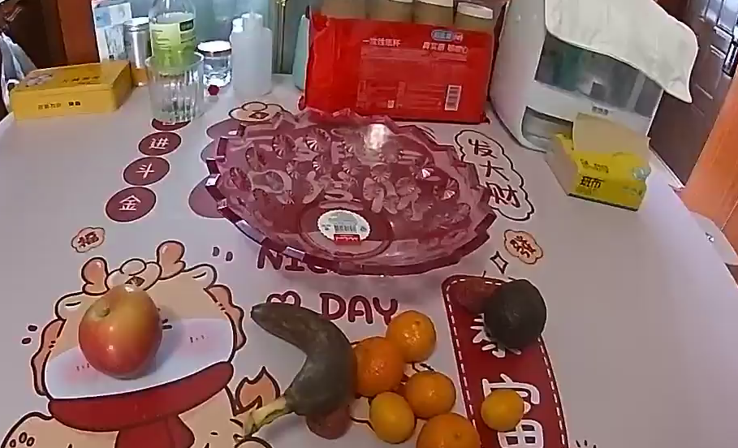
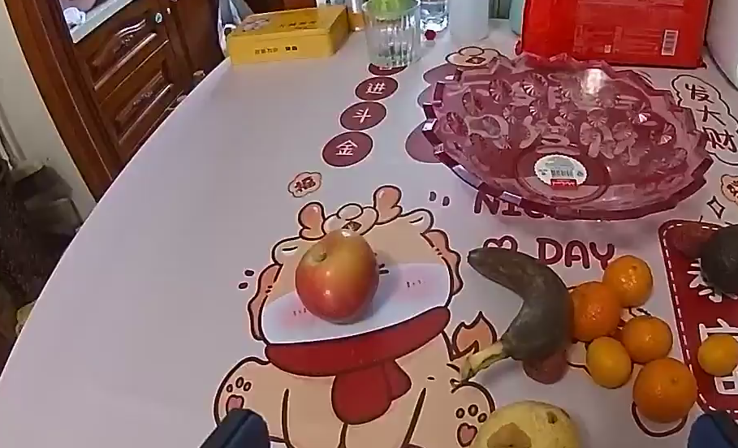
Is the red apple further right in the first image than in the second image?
No
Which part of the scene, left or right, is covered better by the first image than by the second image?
Right
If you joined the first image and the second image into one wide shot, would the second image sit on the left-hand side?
Yes
